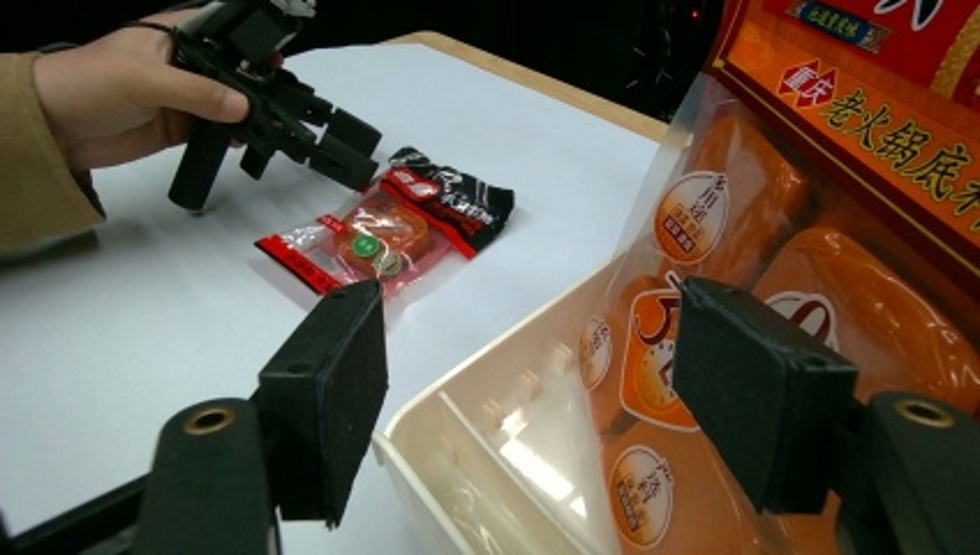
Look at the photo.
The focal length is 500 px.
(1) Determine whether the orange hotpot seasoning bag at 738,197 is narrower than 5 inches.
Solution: yes
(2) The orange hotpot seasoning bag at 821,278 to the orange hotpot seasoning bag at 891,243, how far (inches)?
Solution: 0.7 inches
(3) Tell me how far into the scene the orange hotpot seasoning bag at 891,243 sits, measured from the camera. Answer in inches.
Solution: 4.6 inches
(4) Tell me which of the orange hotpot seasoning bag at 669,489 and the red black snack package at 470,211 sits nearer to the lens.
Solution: the orange hotpot seasoning bag
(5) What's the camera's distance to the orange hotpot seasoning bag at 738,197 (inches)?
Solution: 6.5 inches
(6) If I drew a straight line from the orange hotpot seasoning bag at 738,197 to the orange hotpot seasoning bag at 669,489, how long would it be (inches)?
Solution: 4.0 inches
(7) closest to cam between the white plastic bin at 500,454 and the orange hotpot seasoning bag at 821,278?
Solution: the orange hotpot seasoning bag
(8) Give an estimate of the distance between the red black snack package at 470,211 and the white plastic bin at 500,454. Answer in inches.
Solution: 6.8 inches
